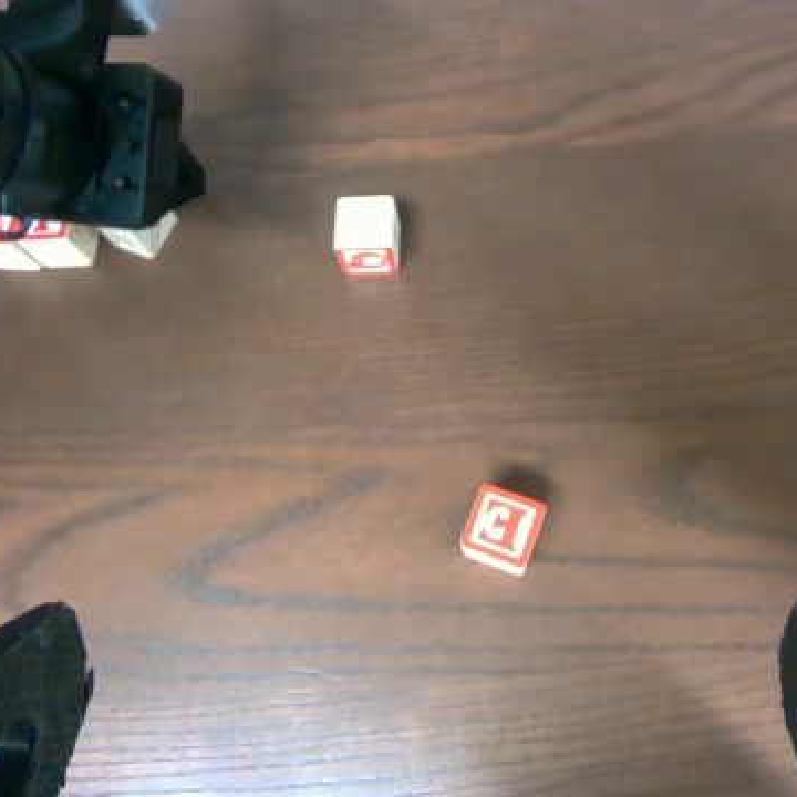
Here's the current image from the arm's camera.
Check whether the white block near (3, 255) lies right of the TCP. No.
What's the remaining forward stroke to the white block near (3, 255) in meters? About 0.323 m.
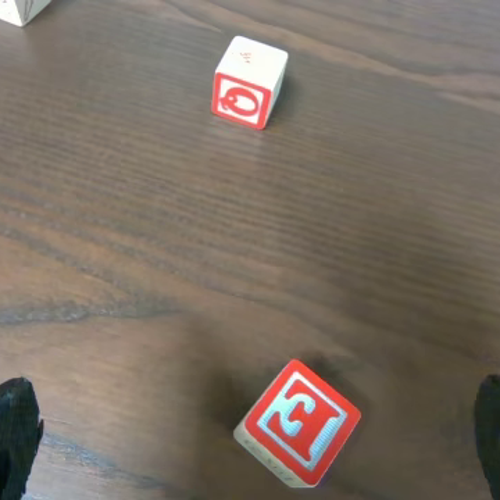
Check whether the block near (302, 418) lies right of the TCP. Yes.
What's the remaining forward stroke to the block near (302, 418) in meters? About 0.041 m.
